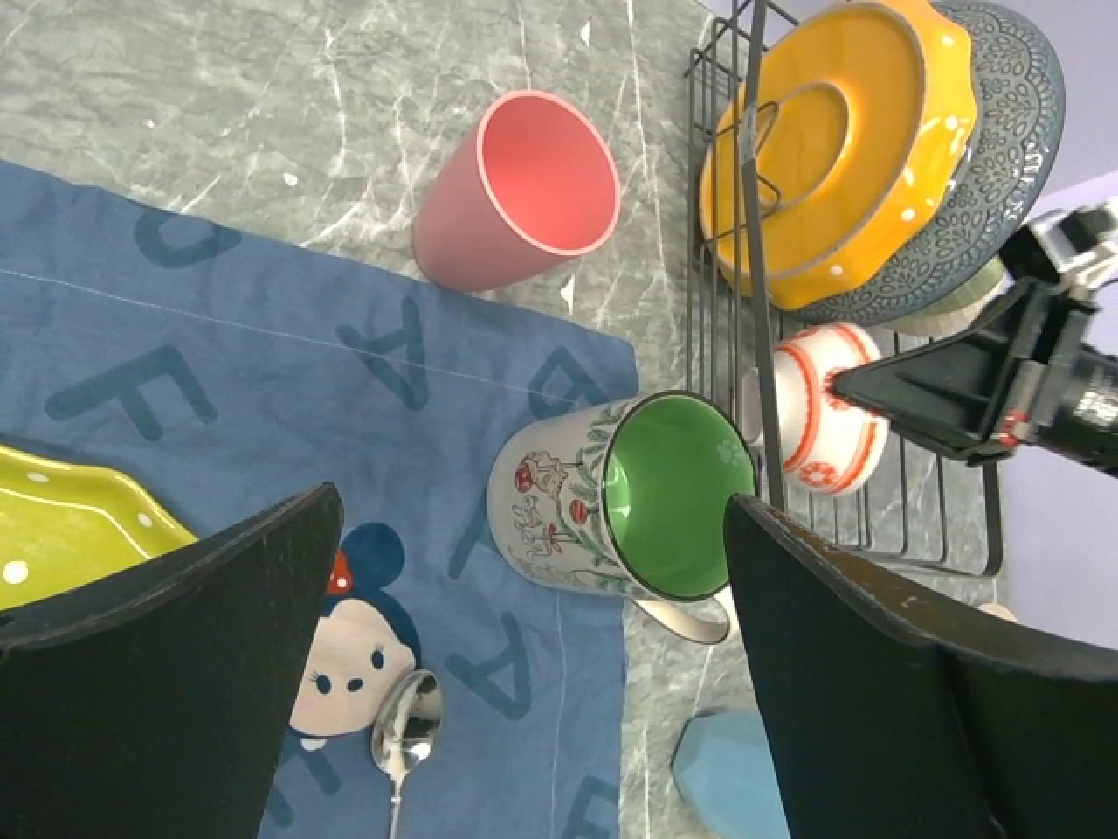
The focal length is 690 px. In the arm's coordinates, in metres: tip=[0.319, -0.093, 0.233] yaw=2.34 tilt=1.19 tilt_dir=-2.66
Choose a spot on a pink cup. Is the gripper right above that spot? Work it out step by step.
Pink cup: at (521, 201)
Where the gripper would land: (282, 538)
Gap right in the image ≈ 0.099 m
Gap up in the image ≈ 0.187 m
Image right, in the arm's axes = (cos(yaw), sin(yaw)) = (cos(2.34), sin(2.34)) = (-0.696, 0.718)
Image up, in the arm's axes = (-sin(yaw), cos(yaw)) = (-0.718, -0.696)
Move = gap right × image right + gap up × image up = 0.099 × (-0.696, 0.718) + 0.187 × (-0.718, -0.696) = (-0.203, -0.059) m
New position = tip + move = (0.319, -0.093) + (-0.203, -0.059) = (0.116, -0.152) m
Distance to move = √((-0.203)² + (-0.059)²) = 0.211 m
Lined up (within 0.02 m)? 0.211 ≥ 0.02, so no
